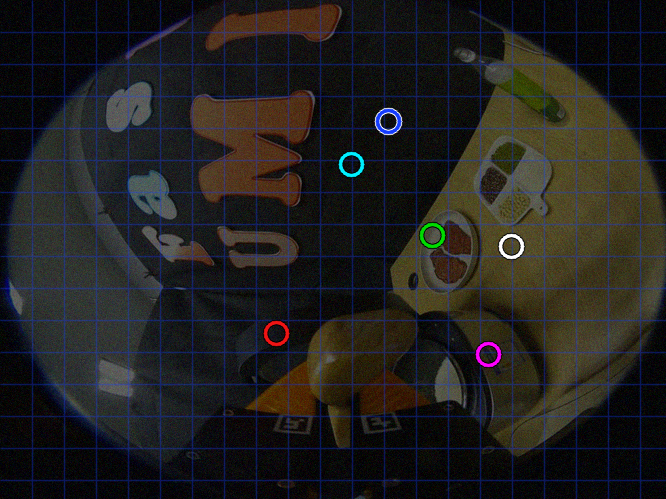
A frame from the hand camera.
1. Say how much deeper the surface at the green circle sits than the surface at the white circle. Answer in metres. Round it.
0.24
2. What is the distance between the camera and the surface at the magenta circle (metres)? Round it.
0.16
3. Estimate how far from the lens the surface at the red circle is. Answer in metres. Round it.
0.18
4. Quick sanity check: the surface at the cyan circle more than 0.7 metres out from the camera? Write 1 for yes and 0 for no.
0
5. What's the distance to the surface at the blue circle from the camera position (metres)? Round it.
0.39
